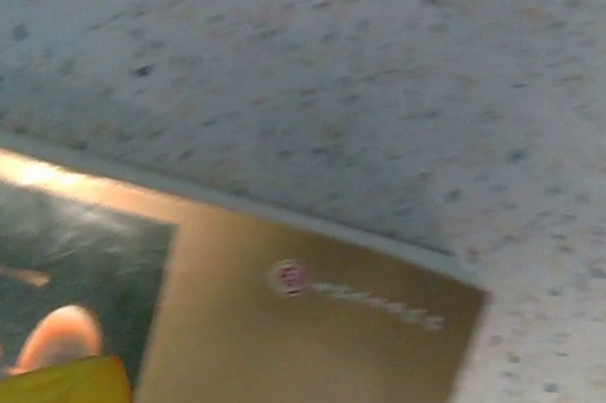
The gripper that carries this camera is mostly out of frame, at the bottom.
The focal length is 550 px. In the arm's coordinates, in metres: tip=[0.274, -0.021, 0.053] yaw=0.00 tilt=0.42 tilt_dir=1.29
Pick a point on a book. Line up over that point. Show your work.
Book: at (262, 402)
Going straight down, the gripper lands at: (357, 349)
Offset right in the picture ≈ -0.020 m
Offset up in the picture ≈ -0.012 m
Picture right, in the arm's axes = (cos(yaw), sin(yaw)) = (cos(0.00), sin(0.00)) = (1.000, 0.000)
Picture up, in the arm's axes = (-sin(yaw), cos(yaw)) = (0.000, 1.000)
Move = offset right × picture right + offset up × picture up = -0.020 × (1.000, 0.000) + (-0.012) × (0.000, 1.000) = (-0.020, -0.012) m
Goal = tip + move = (0.274, -0.021) + (-0.020, -0.012) = (0.254, -0.033) m
Distance to move = √((-0.020)² + (-0.012)²) = 0.023 m
Lined up before moving (within 0.02 m)? 0.023 ≥ 0.02, so no
